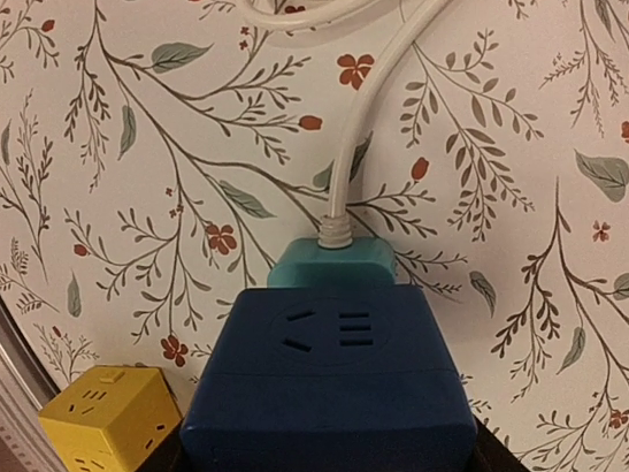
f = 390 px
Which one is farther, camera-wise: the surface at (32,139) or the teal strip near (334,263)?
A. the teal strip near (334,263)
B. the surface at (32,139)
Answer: B
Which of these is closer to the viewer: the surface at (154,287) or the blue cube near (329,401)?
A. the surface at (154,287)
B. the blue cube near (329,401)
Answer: B
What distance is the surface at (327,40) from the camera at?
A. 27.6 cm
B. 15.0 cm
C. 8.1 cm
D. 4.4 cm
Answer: B
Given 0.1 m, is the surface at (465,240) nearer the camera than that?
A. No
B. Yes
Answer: A
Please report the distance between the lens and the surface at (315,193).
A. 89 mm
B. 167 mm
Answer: B
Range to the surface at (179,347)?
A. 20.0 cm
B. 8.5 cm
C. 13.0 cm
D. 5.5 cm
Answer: A
